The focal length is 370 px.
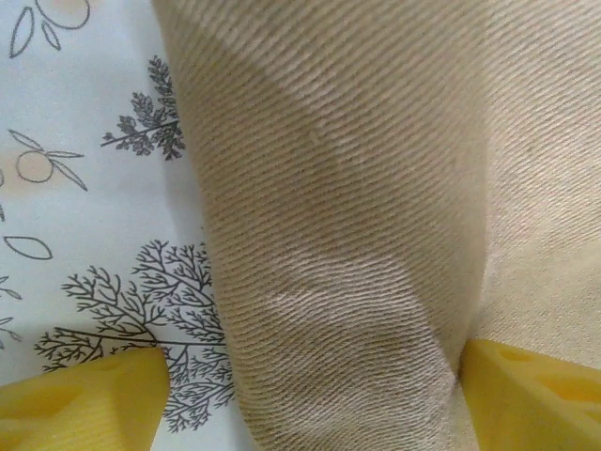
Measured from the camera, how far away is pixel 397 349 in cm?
8.4

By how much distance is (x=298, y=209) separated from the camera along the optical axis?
0.229 feet

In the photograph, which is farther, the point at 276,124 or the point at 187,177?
the point at 187,177

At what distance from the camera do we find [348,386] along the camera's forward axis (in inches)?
3.42

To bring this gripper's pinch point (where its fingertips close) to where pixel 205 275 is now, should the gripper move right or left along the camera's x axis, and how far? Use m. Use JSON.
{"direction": "left", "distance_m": 0.026}

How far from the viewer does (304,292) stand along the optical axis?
0.076 metres

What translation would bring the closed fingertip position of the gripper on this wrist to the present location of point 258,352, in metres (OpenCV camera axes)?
(-0.012, -0.006, -0.012)

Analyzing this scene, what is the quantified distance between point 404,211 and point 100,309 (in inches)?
2.84

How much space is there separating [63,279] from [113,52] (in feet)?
0.167

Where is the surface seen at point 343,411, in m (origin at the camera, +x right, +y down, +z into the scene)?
(0.010, 0.045, 0.089)

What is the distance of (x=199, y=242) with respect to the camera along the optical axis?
0.089 meters

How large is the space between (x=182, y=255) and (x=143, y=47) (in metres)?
0.047

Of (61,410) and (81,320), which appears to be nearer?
(61,410)

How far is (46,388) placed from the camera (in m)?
0.072

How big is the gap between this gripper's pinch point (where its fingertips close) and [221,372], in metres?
0.025

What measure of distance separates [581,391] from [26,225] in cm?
11.8

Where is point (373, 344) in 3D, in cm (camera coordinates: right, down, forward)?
(1.6, 2.7, 8.3)

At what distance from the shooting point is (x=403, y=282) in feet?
0.251

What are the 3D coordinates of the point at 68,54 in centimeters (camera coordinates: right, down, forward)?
(-4.8, -3.5, 7.4)

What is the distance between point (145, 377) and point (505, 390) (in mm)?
78

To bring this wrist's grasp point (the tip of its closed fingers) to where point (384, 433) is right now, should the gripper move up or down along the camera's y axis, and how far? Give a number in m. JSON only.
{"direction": "down", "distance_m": 0.019}

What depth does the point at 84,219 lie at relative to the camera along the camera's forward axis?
80 millimetres

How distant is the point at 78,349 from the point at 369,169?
0.078m

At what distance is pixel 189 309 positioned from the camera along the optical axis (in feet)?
0.300
